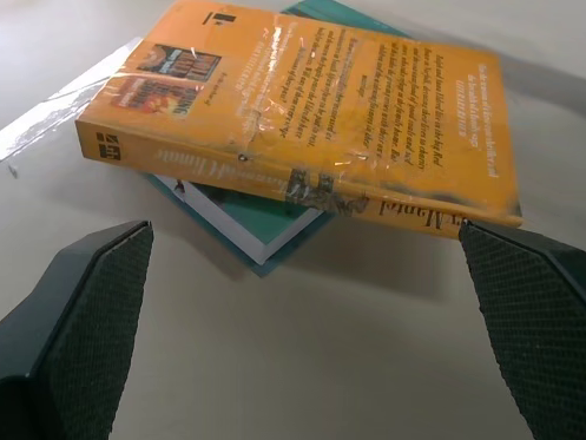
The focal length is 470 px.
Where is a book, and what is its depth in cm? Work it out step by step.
Position in the image: (296, 104)
Endpoints: (115, 74), (513, 154)
Apparent size = sqrt((513 - 115)**2 + (154 - 74)**2) = 406 px
Actual size ~ 23.1 cm
Depth = focal length * actual size / apparent size = 470 * 23.1 / 406 = 26.7 cm
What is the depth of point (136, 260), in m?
0.09
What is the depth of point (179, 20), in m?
0.32
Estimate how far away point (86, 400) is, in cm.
6.6
